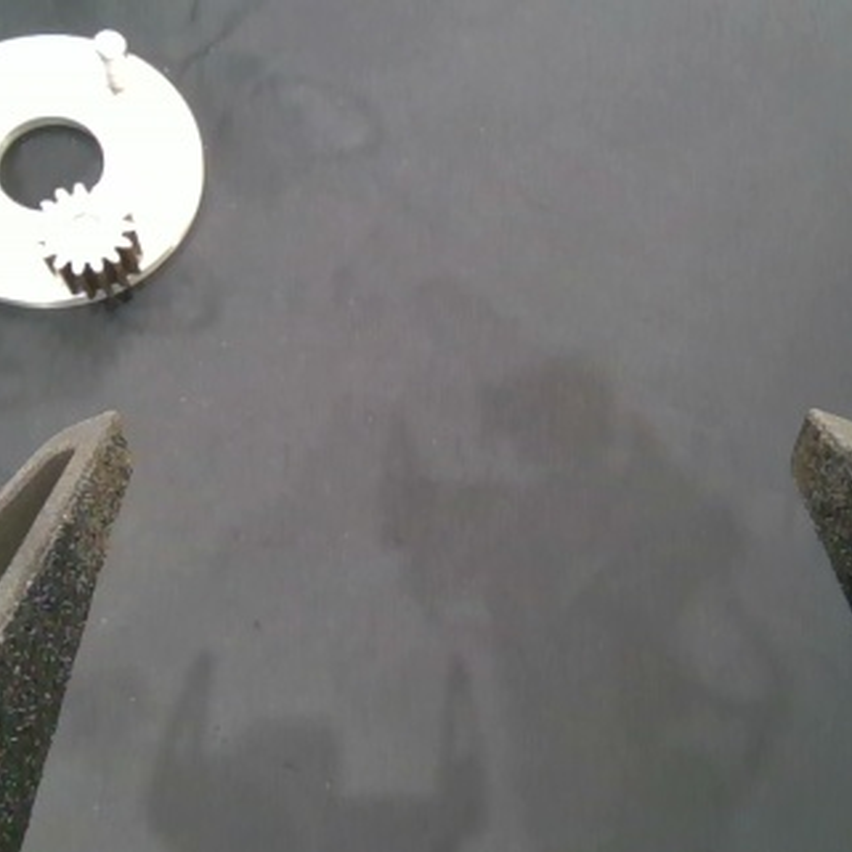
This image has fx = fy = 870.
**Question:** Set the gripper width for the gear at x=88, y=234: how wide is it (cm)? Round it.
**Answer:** 4 centimeters

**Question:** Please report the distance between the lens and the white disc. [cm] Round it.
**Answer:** 40 centimeters

